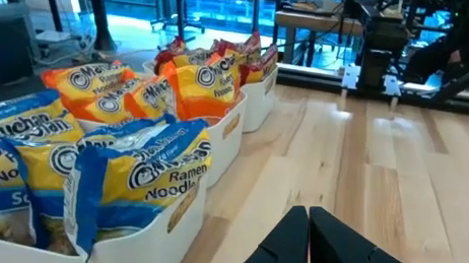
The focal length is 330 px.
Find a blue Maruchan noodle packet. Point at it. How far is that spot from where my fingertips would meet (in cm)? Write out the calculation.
Where the fingertips would meet: at (307, 222), depth ≈ 11.0 cm
Blue Maruchan noodle packet: at (130, 177), depth ≈ 18.9 cm
Forward = object depth - fingertip depth = 18.9 - 11.0 = 7.9 cm
Right of the fingertips ≈ -9.4 cm
Down from the fingertips ≈ -1.2 cm
Straight-line distance = sqrt(forward^2 + right^2 + down^2) = sqrt(7.9^2 + (-9.4)^2 + (-1.2)^2) = 12.3 cm
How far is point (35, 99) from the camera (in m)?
0.31
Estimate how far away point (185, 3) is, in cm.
344.4
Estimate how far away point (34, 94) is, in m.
0.31
